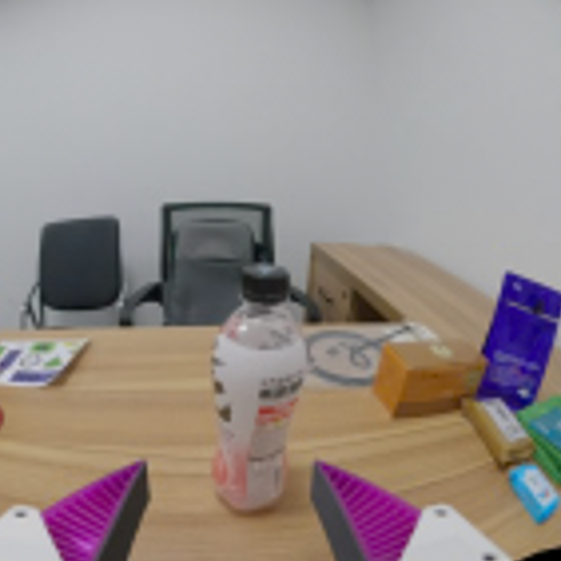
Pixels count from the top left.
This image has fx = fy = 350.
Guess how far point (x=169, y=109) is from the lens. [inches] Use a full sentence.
The camera is separated from point (x=169, y=109) by 56.3 in.
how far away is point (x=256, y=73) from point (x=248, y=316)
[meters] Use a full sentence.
Between point (x=248, y=316) and point (x=256, y=73), the distance is 1.624 m.
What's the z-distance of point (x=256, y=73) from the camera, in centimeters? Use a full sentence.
Seen from the camera, point (x=256, y=73) lies at a depth of 146.5 cm.
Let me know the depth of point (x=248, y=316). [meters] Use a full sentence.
Point (x=248, y=316) lies at roughly 0.216 m from the camera.
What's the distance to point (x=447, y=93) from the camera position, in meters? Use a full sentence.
The camera sees point (x=447, y=93) at a depth of 1.104 m.
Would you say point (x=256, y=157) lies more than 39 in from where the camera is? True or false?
True.
